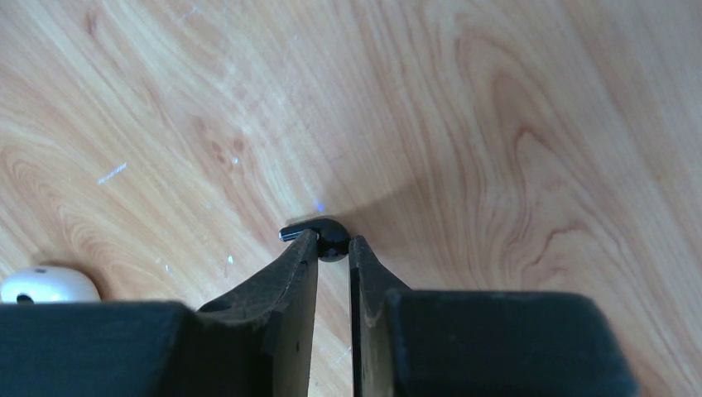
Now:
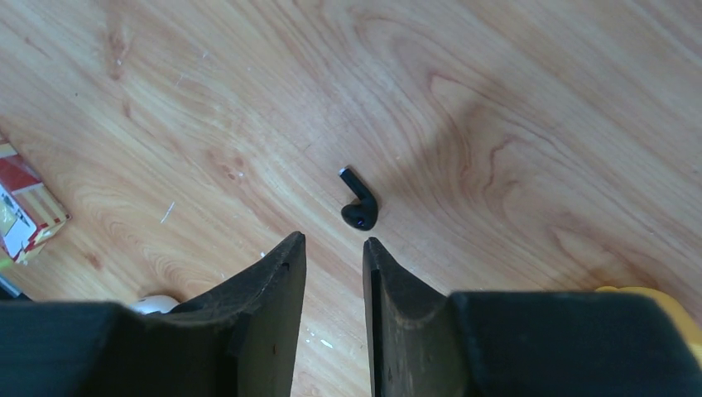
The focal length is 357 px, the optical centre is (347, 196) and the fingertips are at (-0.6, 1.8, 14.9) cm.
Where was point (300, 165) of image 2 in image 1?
[320, 175]
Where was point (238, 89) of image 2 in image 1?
[271, 57]
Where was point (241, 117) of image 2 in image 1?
[262, 92]
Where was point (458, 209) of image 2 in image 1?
[488, 279]
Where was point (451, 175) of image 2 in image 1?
[496, 243]
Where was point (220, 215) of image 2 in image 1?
[188, 199]
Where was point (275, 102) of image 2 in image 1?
[316, 91]
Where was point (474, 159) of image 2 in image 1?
[530, 233]
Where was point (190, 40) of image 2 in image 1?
out of view
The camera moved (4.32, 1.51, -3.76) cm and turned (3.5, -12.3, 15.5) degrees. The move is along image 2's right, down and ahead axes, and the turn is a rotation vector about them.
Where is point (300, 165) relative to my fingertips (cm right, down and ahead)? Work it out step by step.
In image 1: (320, 175)
Lens distortion: small
Corrected for the turn = (320, 175) rotated by (-3.5, 12.3, -15.5) degrees = (394, 194)
Shift in x = 394 − 300 = 94 px
Pixels from centre = 394 − 347 = 47 px
Depth = (focal length × move right − pixels from centre × move ahead) ÷ shift = (357 × 4.32 − 47 × (-3.76)) ÷ 94 = (1542.24 − (-176.72)) ÷ 94 = 1718.96 ÷ 94 = 18.3 cm
Right of the camera = (x − centre x) × depth ÷ focal length = (300 − 347) × 18.3 ÷ 357 = -2.4 cm
Down from the camera = (y − centre y) × depth ÷ focal length = (165 − 196) × 18.3 ÷ 357 = -1.6 cm
From the fingertips = (right, down, depth) − fingertips = (-2.4, -1.6, 18.3) − (-0.6, 1.8, 14.9) = (-1.8, -3.4, 3.4) cm
Between the fingers? no
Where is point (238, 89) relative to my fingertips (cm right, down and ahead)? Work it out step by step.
In image 1: (271, 57)
Lens distortion: small
Corrected for the turn = (271, 57) rotated by (-3.5, 12.3, -15.5) degrees = (319, 99)
Shift in x = 319 − 238 = 81 px
Pixels from centre = 319 − 347 = -28 px
Depth = (focal length × move right − pixels from centre × move ahead) ÷ shift = (357 × 4.32 − (-28) × (-3.76)) ÷ 81 = (1542.24 − 105.28) ÷ 81 = 1436.96 ÷ 81 = 17.7 cm
Right of the camera = (x − centre x) × depth ÷ focal length = (238 − 347) × 17.7 ÷ 357 = -5.4 cm
Down from the camera = (y − centre y) × depth ÷ focal length = (89 − 196) × 17.7 ÷ 357 = -5.3 cm
From the fingertips = (right, down, depth) − fingertips = (-5.4, -5.3, 17.7) − (-0.6, 1.8, 14.9) = (-4.8, -7.1, 2.8) cm
Between the fingers? no
